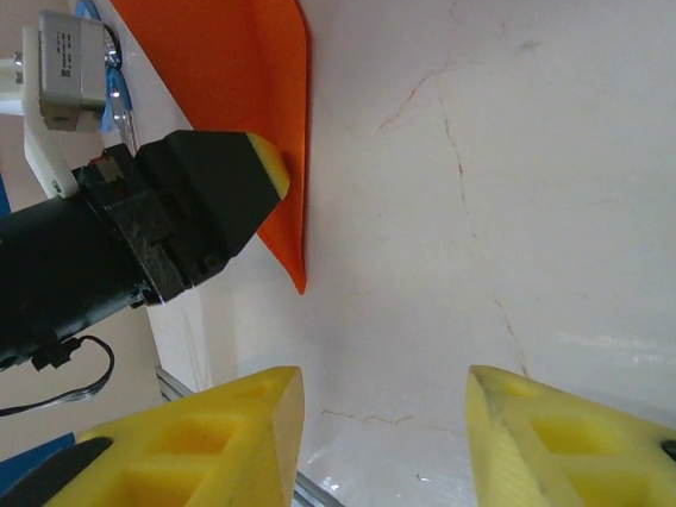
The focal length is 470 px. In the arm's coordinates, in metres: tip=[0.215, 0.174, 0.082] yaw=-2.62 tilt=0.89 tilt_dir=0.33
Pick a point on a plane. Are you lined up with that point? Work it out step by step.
Plane: at (225, 68)
Spot straight below the gripper: (573, 286)
Offset right in the picture ≈ -0.184 m
Offset up in the picture ≈ 0.061 m
Picture right, in the arm's axes = (cos(yaw), sin(yaw)) = (cos(-2.62), sin(-2.62)) = (-0.867, -0.498)
Picture up, in the arm's axes = (-sin(yaw), cos(yaw)) = (0.498, -0.867)
Move = offset right · picture right + offset up · picture up = -0.184 · (-0.867, -0.498) + 0.061 · (0.498, -0.867) = (0.190, 0.039) m
New position = tip + move = (0.215, 0.174) + (0.190, 0.039) = (0.405, 0.213) m
Distance to move = √(0.190² + 0.039²) = 0.194 m
Lined up (within 0.02 m)? 0.194 ≥ 0.02, so no
